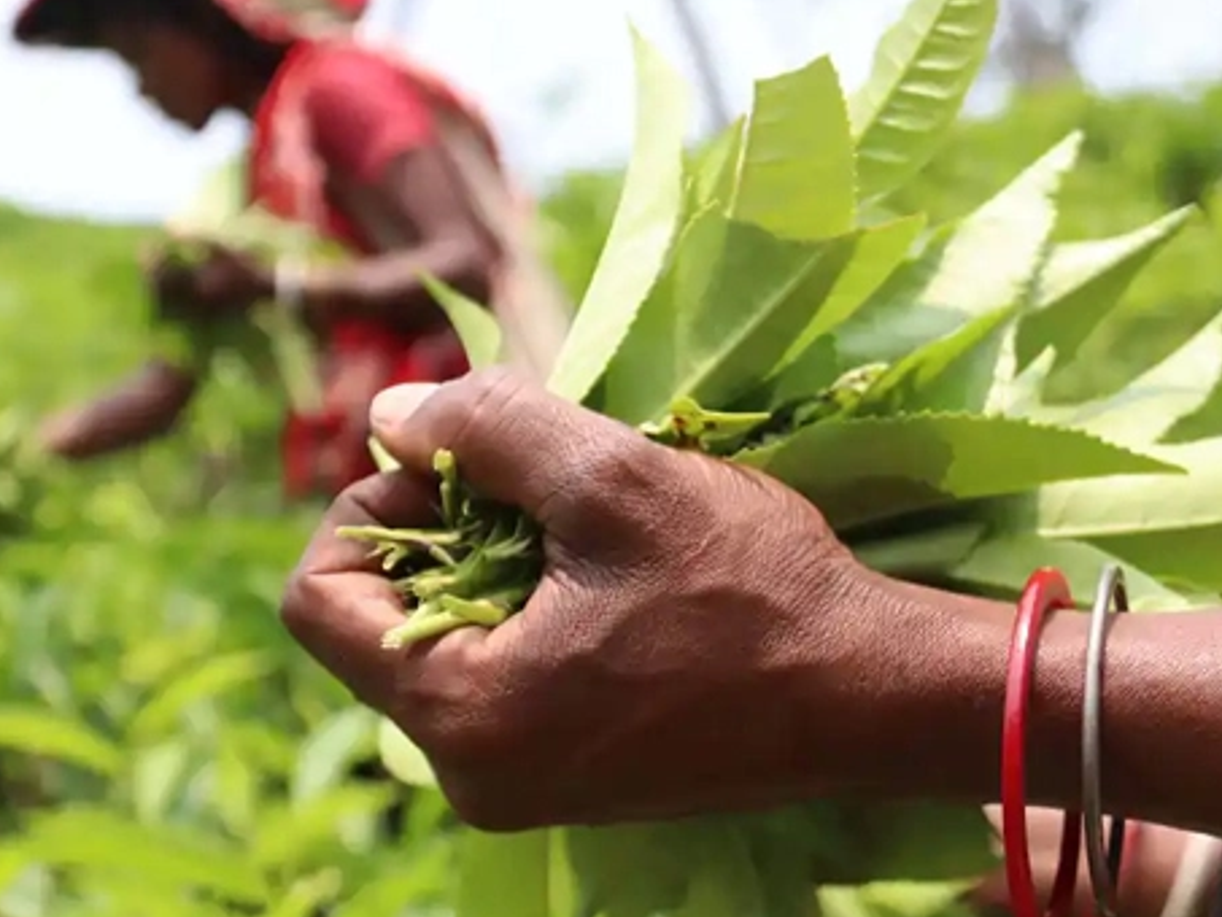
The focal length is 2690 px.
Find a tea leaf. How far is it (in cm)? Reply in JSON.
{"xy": [932, 459], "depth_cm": 49.0}
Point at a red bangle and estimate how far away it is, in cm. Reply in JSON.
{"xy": [1012, 780], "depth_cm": 45.7}
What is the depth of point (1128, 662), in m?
0.459
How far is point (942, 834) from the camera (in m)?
0.521
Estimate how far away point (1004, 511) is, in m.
0.504
